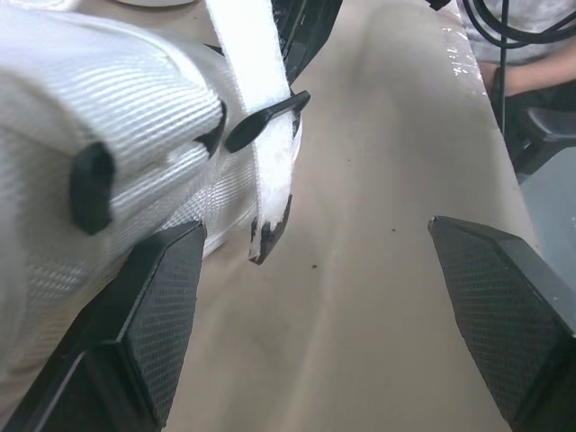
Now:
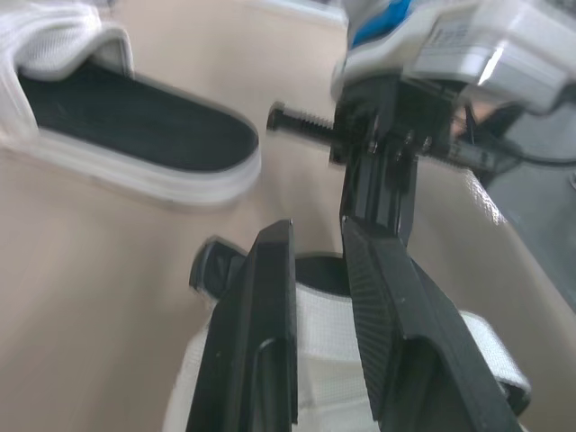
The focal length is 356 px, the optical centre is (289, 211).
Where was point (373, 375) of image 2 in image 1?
on the gripper
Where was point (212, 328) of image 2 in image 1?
on the gripper
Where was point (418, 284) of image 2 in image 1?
on the gripper
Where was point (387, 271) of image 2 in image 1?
on the gripper
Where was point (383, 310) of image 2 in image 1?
on the gripper
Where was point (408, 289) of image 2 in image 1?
on the gripper
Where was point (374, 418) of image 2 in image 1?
on the gripper
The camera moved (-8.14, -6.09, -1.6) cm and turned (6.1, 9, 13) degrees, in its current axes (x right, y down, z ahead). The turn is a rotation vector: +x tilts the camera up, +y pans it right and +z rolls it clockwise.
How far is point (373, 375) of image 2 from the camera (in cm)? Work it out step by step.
Same point in image 1: it moves with the camera, so can't triangulate
Estimated depth ≈ 6.7 cm
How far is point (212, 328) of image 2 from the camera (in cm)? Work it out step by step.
Same point in image 1: it moves with the camera, so can't triangulate
Estimated depth ≈ 6.5 cm
